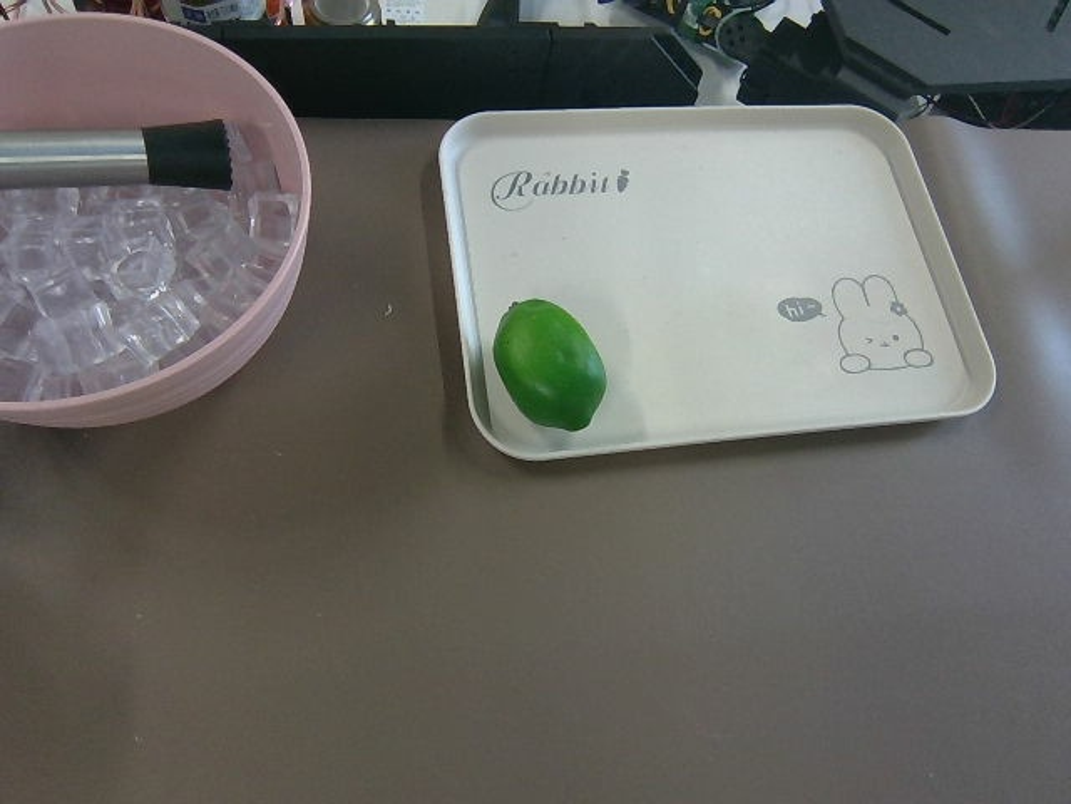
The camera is 383 mm above the table.
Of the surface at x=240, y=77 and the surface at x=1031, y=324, the surface at x=1031, y=324 is lower.
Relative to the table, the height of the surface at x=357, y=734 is 0 mm.
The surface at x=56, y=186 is 77 mm above the table.
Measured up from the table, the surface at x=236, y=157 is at 67 mm.
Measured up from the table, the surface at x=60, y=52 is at 83 mm.
